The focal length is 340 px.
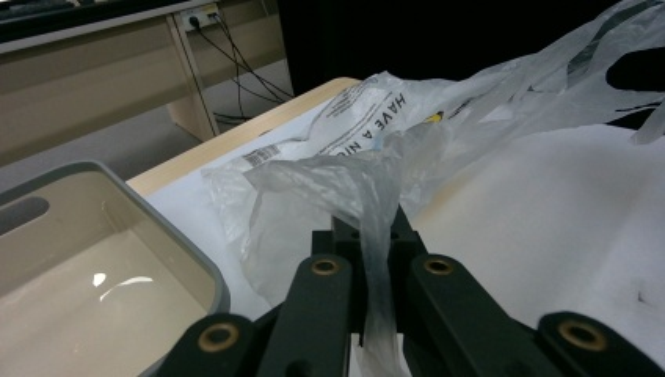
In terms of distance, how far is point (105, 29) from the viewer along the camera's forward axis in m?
1.291

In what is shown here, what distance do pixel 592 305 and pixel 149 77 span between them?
167.8cm

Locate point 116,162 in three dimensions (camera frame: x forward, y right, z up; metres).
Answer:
(1.910, -1.217, 0.149)

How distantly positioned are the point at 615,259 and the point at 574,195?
8.2 cm

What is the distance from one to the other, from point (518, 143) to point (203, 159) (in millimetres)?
434

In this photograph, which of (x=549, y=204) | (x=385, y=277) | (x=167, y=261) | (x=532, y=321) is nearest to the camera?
(x=385, y=277)

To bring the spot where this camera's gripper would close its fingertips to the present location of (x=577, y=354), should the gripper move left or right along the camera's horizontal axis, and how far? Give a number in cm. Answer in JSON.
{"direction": "right", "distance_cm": 2.7}

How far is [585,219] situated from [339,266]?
34.5cm

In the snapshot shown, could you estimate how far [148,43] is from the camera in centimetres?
141.6

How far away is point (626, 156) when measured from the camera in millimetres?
387

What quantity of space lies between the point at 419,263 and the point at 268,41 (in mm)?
1894

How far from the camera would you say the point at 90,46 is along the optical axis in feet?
4.215

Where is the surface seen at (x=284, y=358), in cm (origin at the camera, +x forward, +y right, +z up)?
(4.9, -0.7, -2.4)

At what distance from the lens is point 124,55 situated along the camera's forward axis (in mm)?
1376

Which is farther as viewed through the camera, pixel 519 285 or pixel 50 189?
pixel 50 189

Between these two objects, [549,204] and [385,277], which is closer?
[385,277]

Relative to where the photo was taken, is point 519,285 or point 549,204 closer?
point 519,285

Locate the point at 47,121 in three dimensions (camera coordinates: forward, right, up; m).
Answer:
(1.294, -1.091, 0.258)

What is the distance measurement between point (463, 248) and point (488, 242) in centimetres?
2.5

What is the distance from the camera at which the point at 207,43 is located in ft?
5.186

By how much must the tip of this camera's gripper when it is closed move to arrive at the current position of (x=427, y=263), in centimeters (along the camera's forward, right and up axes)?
(-4.1, 1.1, -0.8)

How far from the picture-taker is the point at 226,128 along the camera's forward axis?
203.1 cm

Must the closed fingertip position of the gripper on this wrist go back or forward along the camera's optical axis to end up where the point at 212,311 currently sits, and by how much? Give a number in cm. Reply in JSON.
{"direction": "forward", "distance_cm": 6.6}

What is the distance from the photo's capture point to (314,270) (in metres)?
0.071

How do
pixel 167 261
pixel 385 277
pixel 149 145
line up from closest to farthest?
pixel 385 277 < pixel 167 261 < pixel 149 145

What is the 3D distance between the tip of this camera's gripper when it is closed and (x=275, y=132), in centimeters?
42.6

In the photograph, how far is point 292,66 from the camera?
1533 mm
